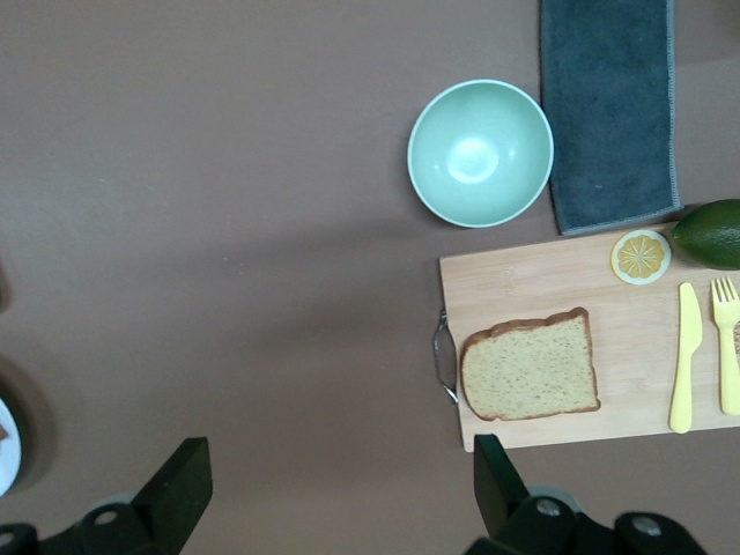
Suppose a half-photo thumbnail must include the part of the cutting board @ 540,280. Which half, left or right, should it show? right
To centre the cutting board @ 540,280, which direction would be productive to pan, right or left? right
